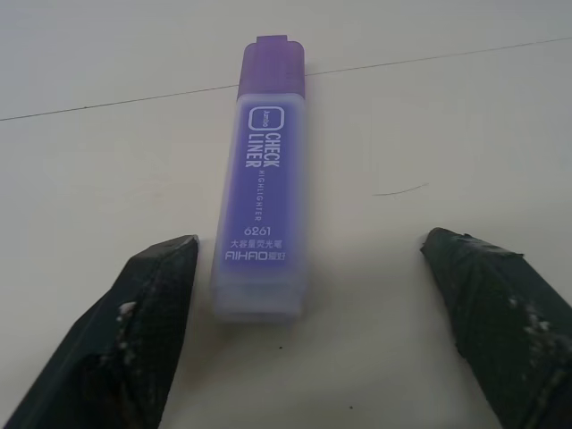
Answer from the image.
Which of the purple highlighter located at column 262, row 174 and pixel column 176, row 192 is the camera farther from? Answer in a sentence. Depth comparison of the purple highlighter located at column 262, row 174 and pixel column 176, row 192: the farther is pixel column 176, row 192.
